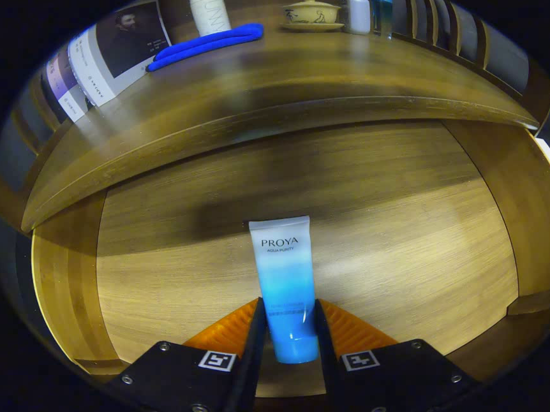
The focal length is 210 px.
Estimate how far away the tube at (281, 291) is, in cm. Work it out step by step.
Real size ≈ 3.5 cm
Edges: (261, 294), (315, 288)
Size in the image = √((315 - 261)² + (294 - 288)²) = 54 px
Distance from the camera = focal length · real size / size in the image = 210 · 3.5 / 54 = 13.6 cm
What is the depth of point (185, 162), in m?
0.214
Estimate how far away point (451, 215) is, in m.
0.159
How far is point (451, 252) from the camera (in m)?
0.146
